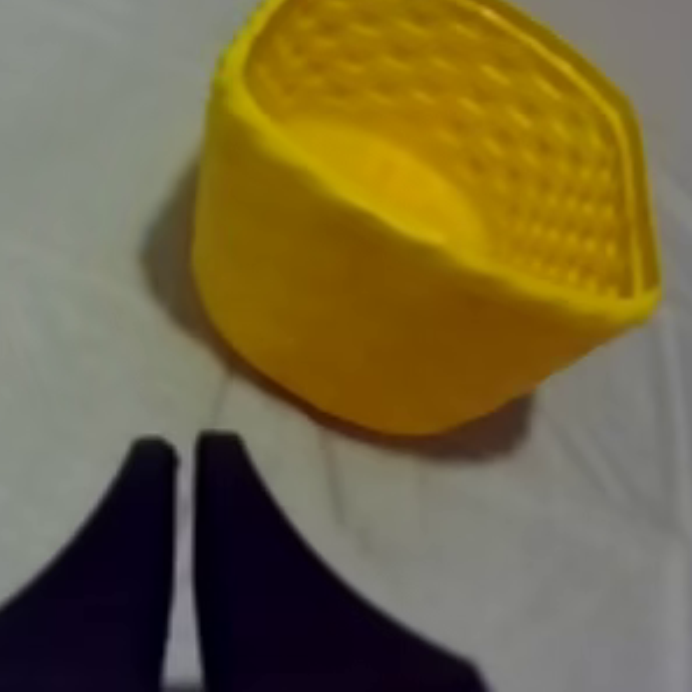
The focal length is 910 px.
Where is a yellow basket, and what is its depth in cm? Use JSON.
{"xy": [427, 255], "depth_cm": 26.6}
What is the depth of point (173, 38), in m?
0.491
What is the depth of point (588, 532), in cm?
34.9
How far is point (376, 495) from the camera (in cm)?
33.0
